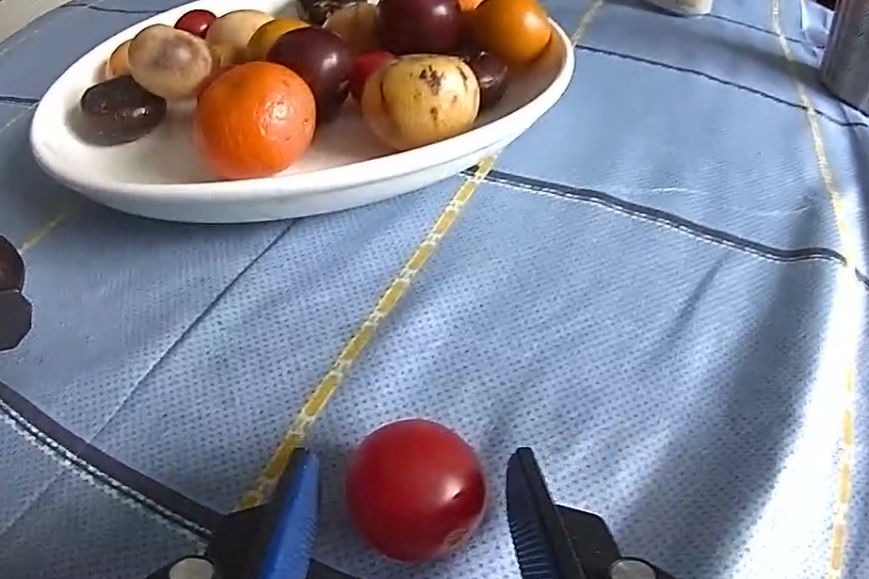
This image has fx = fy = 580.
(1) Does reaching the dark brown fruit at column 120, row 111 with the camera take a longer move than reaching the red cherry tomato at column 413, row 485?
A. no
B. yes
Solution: B.
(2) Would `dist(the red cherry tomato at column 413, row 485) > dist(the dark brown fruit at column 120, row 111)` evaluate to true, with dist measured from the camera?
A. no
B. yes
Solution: A.
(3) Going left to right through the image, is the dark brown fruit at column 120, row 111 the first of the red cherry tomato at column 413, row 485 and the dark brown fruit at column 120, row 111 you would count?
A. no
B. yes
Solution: B.
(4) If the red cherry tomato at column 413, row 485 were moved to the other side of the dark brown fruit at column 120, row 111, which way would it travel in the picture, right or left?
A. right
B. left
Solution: B.
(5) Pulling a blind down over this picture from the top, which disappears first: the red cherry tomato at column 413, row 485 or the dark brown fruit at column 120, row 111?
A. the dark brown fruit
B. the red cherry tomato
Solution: A.
